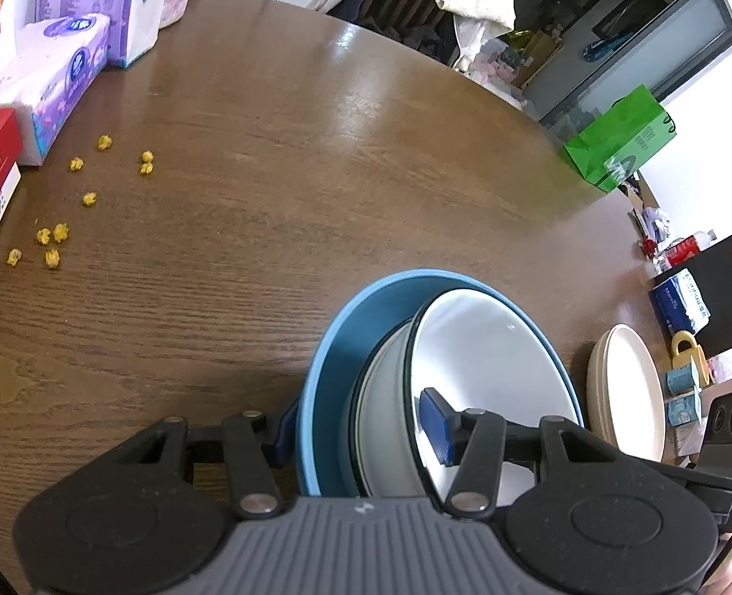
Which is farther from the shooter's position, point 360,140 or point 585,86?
point 585,86

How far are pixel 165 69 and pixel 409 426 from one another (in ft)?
1.175

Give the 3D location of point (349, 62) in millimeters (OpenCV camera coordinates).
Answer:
(-22, -301, 393)

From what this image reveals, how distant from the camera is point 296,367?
0.208m

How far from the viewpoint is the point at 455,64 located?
116.8 centimetres

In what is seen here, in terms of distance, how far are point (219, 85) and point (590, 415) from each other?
0.497 meters

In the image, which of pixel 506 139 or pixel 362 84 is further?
pixel 506 139

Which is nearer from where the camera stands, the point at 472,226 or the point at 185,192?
the point at 185,192

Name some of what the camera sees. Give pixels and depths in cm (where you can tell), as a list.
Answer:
- blue bowl (339, 355)
- green bag (619, 137): 58.5 cm
- round wooden table (320, 181): 27.9 cm

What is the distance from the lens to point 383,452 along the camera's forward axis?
107 mm

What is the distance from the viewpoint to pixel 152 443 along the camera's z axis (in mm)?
77

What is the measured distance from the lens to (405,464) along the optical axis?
0.100m

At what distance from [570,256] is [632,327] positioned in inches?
8.13

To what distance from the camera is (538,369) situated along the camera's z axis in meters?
0.161

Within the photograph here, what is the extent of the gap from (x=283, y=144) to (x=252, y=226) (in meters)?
0.092

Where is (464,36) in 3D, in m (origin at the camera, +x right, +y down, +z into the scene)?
(0.365, -0.979, 1.055)

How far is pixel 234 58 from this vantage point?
0.986 feet

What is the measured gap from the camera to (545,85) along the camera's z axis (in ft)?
9.641
